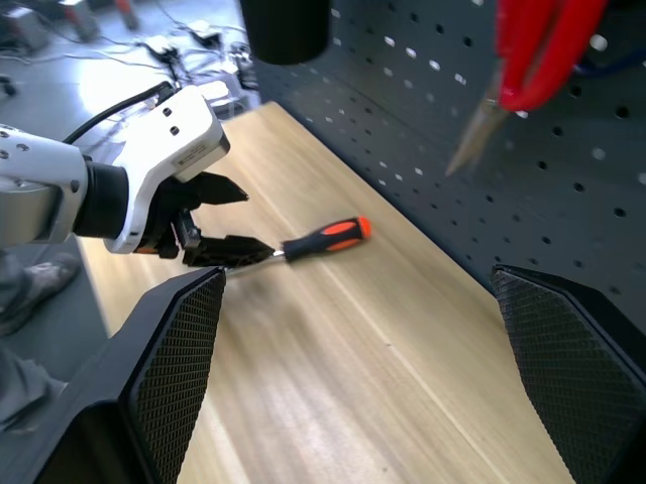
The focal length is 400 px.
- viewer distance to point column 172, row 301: 7.6 cm.
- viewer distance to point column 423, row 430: 27.7 cm.
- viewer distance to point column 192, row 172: 25.6 cm.
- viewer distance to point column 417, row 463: 26.4 cm.
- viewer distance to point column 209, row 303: 9.2 cm.
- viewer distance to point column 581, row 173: 21.5 cm.
